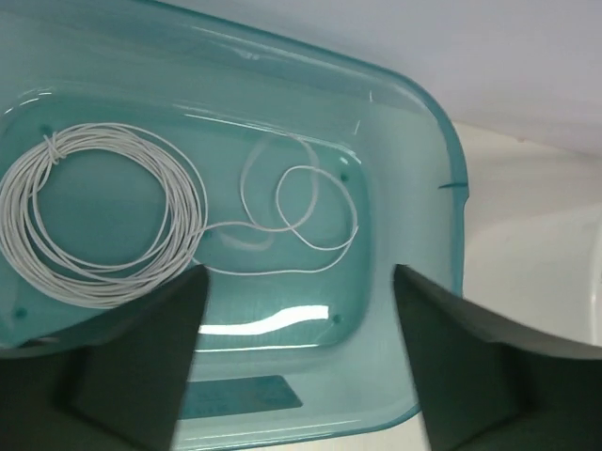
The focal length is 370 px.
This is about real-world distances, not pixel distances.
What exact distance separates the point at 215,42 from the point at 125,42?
0.063 m

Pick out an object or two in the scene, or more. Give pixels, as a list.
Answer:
- coiled white wire (95, 216)

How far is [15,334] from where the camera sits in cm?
24.2

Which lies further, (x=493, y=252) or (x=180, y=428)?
(x=493, y=252)

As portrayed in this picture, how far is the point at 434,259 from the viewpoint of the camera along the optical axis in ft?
0.953

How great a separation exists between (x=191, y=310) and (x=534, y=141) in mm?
446

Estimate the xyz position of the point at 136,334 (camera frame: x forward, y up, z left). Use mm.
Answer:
(87, -24, 39)

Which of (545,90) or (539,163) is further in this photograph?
(539,163)

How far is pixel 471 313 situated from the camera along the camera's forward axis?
9.3 cm

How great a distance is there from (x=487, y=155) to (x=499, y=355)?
0.390 m

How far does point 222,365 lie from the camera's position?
0.950 feet

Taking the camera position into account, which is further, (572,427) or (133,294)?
(133,294)

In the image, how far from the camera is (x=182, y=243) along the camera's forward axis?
0.280 m

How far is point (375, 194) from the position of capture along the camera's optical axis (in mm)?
336

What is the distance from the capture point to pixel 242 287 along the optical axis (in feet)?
0.974

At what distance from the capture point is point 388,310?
1.133 ft

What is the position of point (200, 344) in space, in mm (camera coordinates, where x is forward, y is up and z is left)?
(285, -88, 79)

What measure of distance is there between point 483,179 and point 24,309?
0.427 m
